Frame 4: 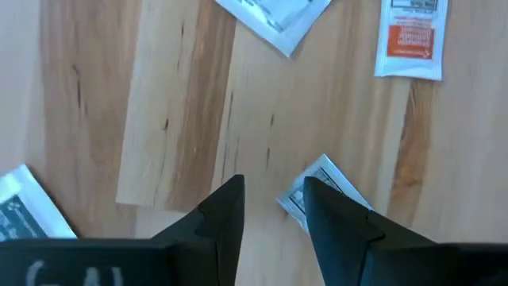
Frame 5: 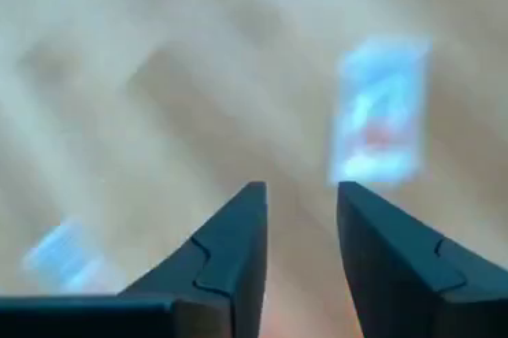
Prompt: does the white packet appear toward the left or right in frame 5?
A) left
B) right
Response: B

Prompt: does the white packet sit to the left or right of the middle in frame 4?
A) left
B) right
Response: B

